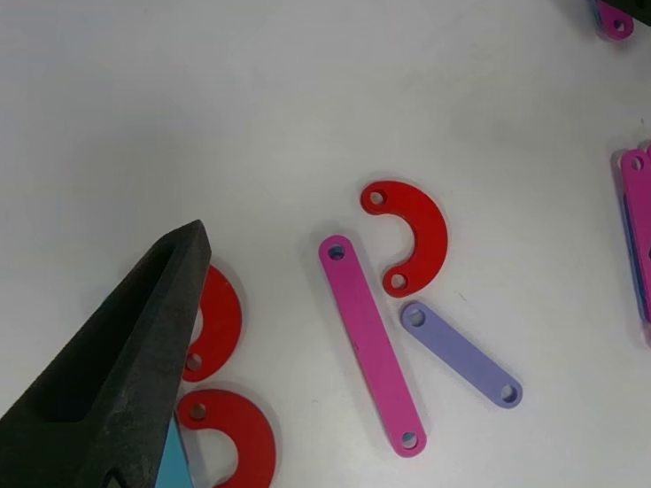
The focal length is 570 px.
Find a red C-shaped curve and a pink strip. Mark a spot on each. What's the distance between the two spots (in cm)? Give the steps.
Red C-shaped curve: at (390, 198), depth ≈ 33.7 cm
Pink strip: at (362, 322), depth ≈ 32.0 cm
Gap in the image plane ≈ 7.3 cm
Depth gap = 33.7 − 32.0 = 1.7 cm
Distance = √(gap in the image plane² + depth gap²) = √(7.3² + 1.7²) = 7.5 cm
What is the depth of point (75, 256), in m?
0.308
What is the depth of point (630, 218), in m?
0.361
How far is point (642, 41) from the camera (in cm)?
38.3
